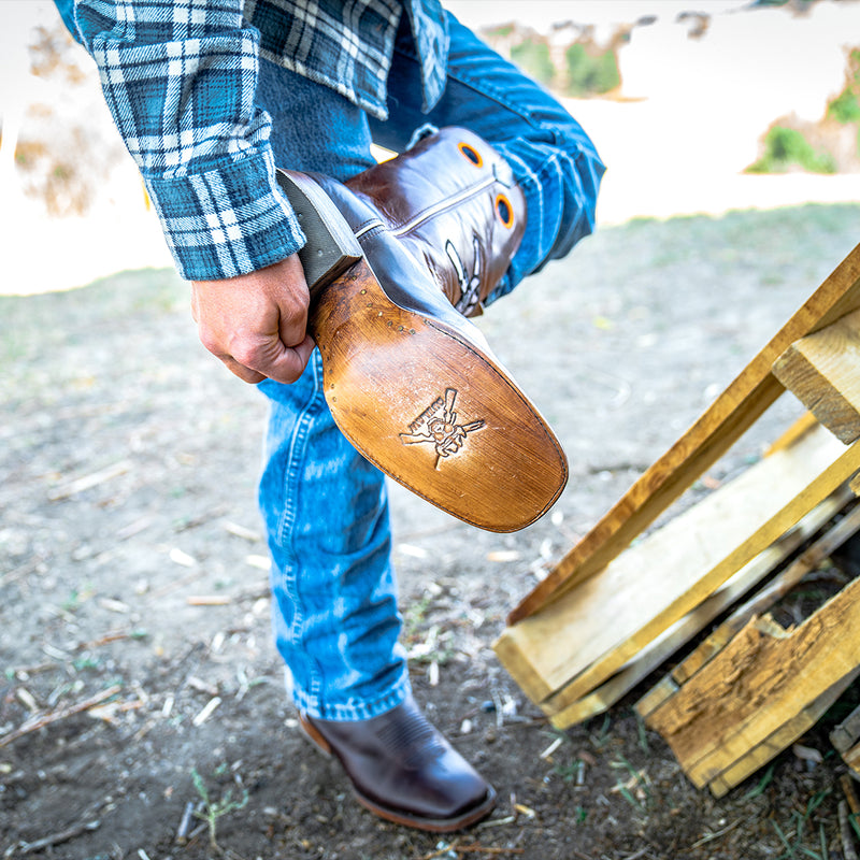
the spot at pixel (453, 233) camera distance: 40.4 inches.
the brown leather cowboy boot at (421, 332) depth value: 35.1 inches.
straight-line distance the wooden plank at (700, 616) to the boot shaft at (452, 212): 18.7 inches.
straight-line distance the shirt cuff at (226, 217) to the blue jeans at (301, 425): 9.3 inches.
